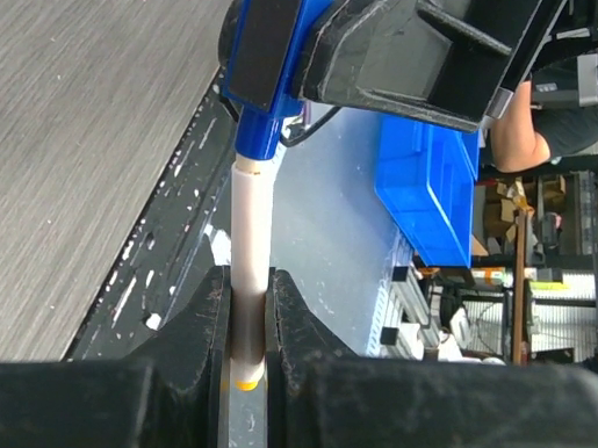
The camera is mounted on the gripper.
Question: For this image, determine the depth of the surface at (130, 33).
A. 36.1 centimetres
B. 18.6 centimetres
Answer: A. 36.1 centimetres

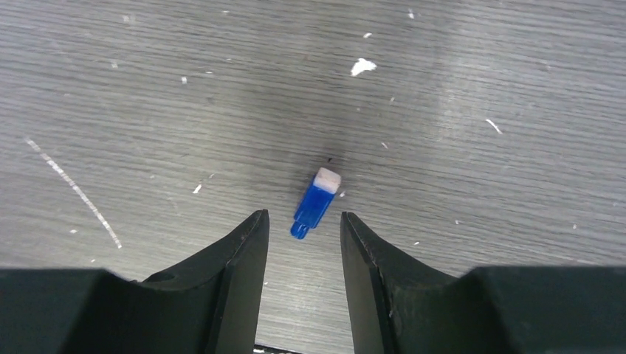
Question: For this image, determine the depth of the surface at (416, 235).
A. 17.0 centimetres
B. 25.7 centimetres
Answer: A. 17.0 centimetres

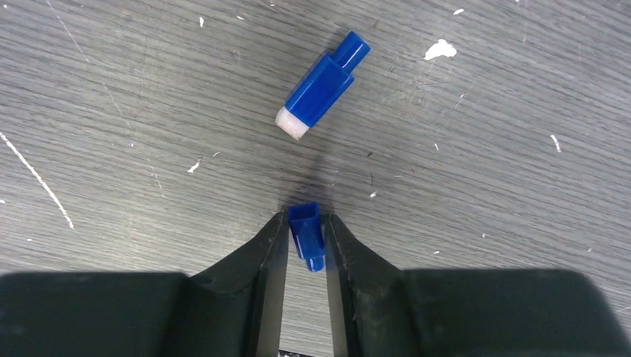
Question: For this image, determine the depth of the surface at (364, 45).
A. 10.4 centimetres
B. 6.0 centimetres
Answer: A. 10.4 centimetres

